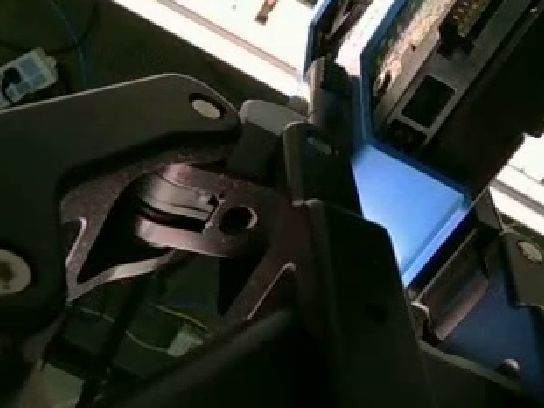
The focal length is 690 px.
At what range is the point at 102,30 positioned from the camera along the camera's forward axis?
138.0 centimetres

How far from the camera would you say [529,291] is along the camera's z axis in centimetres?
11.3

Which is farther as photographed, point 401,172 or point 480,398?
point 401,172

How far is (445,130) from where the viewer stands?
12.6 centimetres

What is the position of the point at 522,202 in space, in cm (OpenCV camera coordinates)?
(19.1, -0.1, 51.5)

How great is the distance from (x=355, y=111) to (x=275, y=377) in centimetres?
7.6

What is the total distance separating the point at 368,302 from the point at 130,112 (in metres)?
0.04

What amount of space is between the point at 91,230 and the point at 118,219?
1.1 centimetres

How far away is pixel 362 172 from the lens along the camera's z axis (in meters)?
0.13

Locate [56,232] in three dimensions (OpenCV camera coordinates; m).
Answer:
(-0.024, 0.003, 0.079)

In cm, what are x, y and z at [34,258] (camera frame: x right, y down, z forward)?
(-2.5, 0.6, 7.4)

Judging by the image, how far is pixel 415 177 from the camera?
126 mm

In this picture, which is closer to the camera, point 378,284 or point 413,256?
point 378,284

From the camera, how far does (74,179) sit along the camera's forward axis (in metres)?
0.09

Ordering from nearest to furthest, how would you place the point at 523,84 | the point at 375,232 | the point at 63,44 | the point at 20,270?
1. the point at 20,270
2. the point at 375,232
3. the point at 523,84
4. the point at 63,44

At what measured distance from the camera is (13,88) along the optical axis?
145.7 centimetres

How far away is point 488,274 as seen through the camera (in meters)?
0.12

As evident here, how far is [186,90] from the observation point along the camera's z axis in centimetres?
11.2

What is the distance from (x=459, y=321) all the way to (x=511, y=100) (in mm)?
41

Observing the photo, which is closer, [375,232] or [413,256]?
[375,232]

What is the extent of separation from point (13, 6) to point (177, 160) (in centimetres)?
141.4

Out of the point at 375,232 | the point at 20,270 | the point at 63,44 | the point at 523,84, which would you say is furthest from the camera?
the point at 63,44

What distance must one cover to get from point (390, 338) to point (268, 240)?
40 millimetres
